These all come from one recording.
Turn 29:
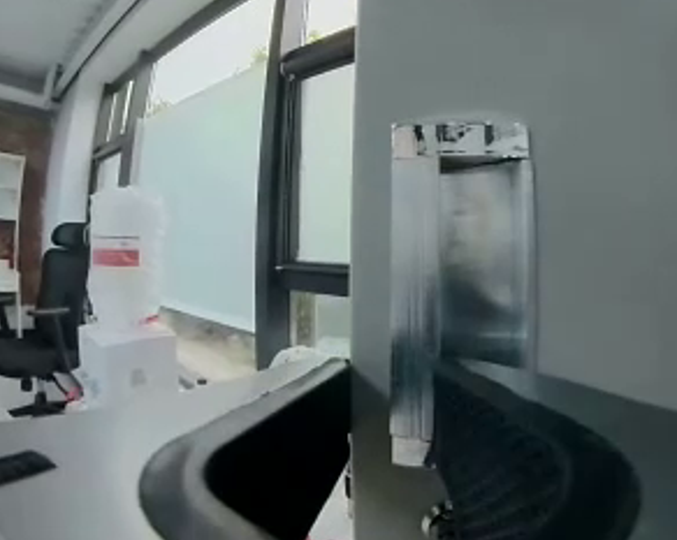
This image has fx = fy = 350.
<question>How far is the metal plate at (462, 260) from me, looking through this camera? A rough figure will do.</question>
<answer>0.1 metres.</answer>
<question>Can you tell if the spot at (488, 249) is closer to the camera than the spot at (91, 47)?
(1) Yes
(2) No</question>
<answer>1</answer>
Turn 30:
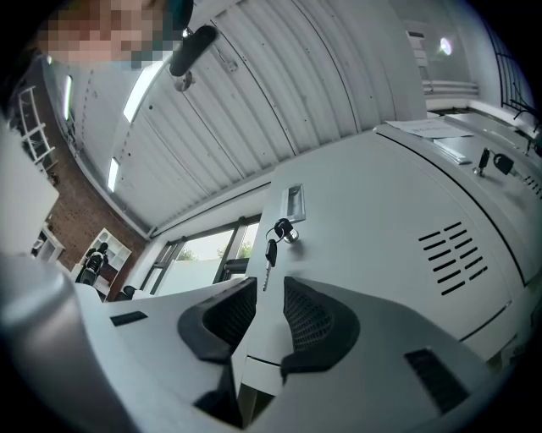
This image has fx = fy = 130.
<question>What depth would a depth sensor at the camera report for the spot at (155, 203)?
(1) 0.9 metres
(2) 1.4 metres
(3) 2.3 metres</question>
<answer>3</answer>
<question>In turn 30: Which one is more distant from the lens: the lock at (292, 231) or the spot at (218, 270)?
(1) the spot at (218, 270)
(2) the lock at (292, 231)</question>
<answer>1</answer>
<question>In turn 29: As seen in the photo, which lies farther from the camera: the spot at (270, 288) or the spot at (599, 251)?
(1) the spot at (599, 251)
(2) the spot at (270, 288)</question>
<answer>2</answer>
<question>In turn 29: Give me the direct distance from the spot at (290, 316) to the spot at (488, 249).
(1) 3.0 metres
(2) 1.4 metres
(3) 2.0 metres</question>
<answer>2</answer>
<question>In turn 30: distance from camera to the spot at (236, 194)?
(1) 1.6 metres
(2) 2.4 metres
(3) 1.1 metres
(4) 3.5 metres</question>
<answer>1</answer>
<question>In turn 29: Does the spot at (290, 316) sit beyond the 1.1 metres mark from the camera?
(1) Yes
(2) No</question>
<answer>1</answer>
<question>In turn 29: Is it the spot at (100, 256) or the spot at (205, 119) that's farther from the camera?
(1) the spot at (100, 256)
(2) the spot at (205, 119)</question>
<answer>2</answer>
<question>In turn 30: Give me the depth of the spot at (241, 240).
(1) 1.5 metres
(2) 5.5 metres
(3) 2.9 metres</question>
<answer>1</answer>
